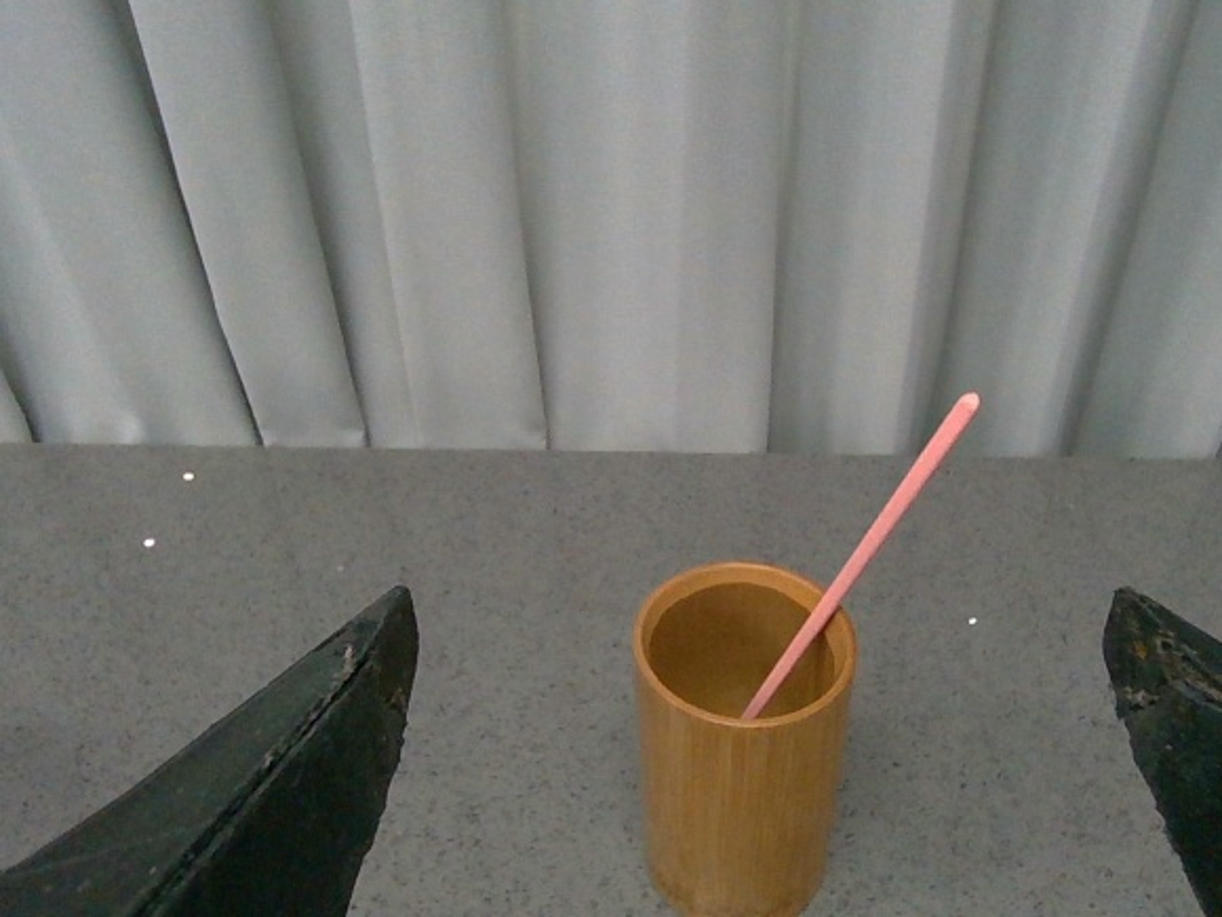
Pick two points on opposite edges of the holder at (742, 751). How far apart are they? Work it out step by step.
Actual span ≈ 7.4 cm
Edges: (641, 739), (843, 739)
Span in pixels = 843 - 641 = 202 px
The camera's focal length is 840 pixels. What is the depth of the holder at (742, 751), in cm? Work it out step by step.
Depth = focal length * actual span / span in pixels = 840 * 7.4 / 202 = 30.8 cm
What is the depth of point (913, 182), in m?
0.552
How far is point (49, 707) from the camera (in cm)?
44.1
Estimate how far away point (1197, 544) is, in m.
0.556
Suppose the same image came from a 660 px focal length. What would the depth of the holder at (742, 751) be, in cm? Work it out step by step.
Depth = focal length * actual span / span in pixels = 660 * 7.4 / 202 = 24.2 cm
